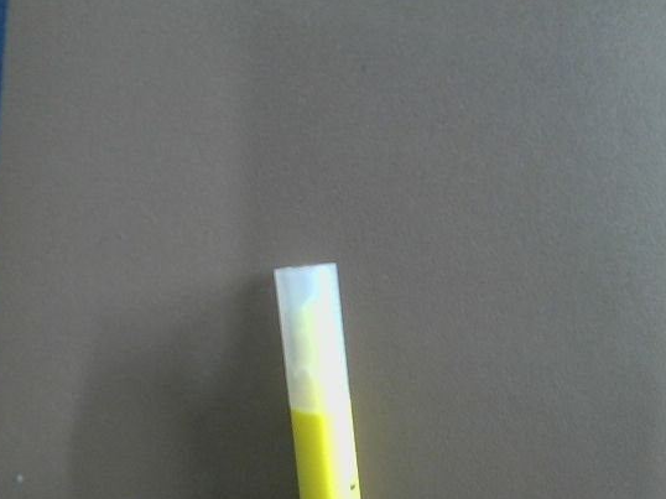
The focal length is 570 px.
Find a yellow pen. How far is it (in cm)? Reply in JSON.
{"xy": [308, 300], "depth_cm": 14.2}
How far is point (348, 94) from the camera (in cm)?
14.8
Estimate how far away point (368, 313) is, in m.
0.15
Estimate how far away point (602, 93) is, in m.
0.15
